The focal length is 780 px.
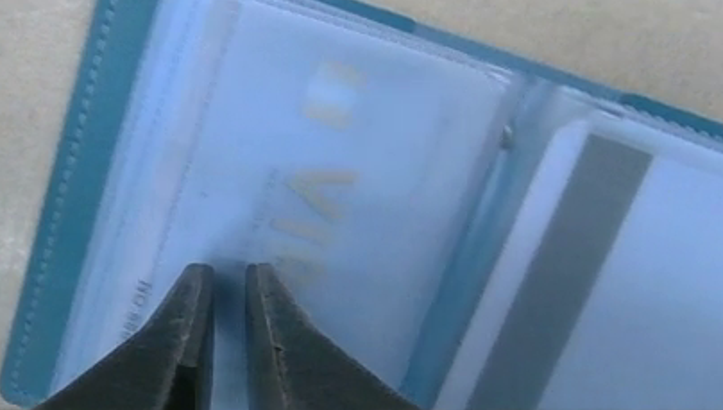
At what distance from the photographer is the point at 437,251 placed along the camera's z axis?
0.156m

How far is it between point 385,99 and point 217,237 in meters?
0.043

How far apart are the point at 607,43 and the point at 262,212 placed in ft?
0.242

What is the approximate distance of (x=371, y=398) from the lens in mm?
86

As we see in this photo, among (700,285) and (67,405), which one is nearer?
(67,405)

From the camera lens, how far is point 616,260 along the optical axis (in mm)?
158

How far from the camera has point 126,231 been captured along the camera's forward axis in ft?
0.511

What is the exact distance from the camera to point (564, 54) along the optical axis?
15.7 centimetres

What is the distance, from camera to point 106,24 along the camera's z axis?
146mm

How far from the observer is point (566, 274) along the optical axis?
158 mm

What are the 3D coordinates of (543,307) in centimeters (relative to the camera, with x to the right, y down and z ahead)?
(3.5, 2.0, 15.9)

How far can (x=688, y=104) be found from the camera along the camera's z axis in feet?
0.530

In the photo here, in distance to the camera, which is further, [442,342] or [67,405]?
[442,342]

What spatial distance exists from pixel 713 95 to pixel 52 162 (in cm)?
13.1

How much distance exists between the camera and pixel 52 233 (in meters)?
0.156

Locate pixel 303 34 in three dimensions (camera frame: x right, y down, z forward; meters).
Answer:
(-0.011, -0.032, 0.148)

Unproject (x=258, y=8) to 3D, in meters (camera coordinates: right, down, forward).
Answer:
(-0.020, -0.038, 0.148)

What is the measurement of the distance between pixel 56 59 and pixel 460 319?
0.096 metres

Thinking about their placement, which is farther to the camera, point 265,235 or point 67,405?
point 265,235
